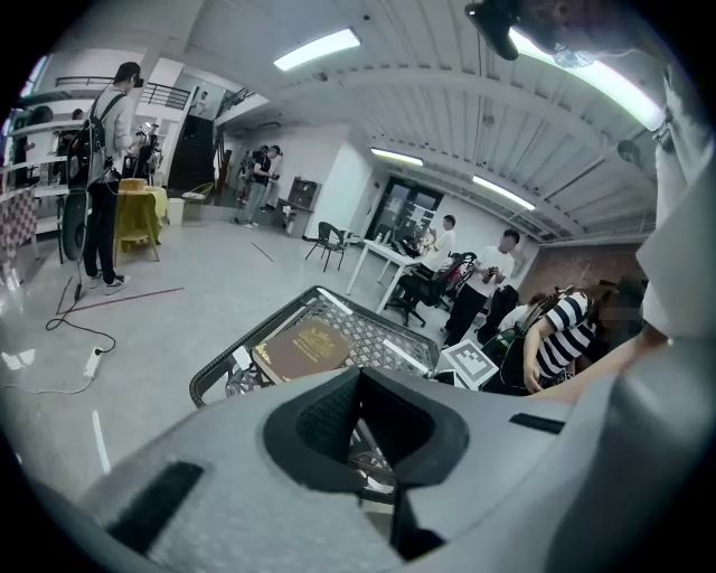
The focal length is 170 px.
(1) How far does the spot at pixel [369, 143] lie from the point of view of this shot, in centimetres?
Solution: about 344.0 centimetres
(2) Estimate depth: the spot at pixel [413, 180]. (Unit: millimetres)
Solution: about 4317 millimetres
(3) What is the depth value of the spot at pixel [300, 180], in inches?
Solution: about 139.9 inches
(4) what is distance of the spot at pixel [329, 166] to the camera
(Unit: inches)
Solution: about 127.0 inches
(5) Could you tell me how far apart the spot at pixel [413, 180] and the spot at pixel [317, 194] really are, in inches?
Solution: about 112.7 inches
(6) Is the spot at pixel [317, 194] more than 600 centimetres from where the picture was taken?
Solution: no
